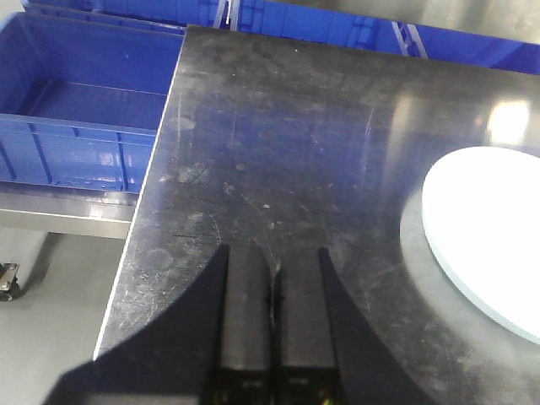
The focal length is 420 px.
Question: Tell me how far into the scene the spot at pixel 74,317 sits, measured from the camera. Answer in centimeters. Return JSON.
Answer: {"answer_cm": 102.1}

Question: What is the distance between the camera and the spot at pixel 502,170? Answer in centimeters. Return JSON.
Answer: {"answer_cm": 34.4}

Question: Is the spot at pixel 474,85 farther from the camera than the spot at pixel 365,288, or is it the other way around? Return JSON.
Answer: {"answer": "spot at pixel 474,85"}

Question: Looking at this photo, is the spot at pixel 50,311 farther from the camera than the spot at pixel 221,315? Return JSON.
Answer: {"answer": true}

